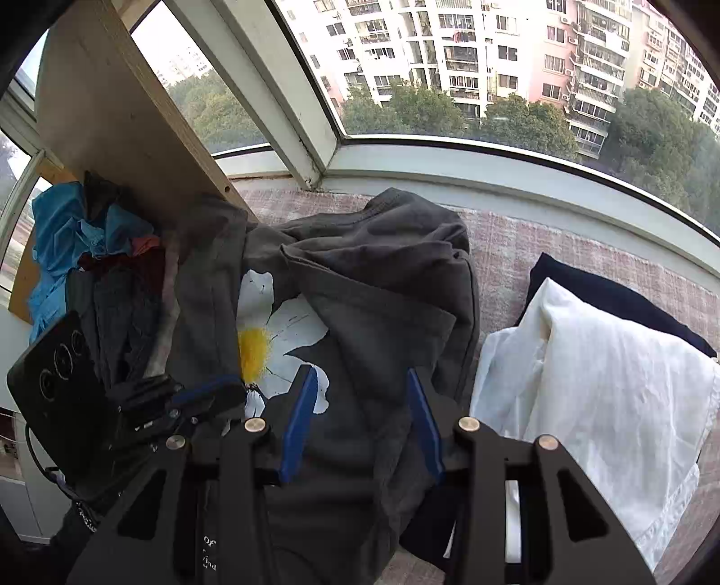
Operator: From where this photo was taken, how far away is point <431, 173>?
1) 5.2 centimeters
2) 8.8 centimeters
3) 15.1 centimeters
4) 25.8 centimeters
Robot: 4
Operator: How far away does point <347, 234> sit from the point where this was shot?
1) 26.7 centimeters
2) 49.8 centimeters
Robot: 1
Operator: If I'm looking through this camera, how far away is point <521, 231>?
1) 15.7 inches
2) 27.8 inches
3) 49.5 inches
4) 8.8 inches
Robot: 4
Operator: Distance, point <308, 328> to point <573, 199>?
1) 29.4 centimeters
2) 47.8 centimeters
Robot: 1
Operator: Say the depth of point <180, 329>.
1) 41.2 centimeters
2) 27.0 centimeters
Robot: 2
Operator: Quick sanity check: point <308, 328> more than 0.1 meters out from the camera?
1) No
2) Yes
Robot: 2
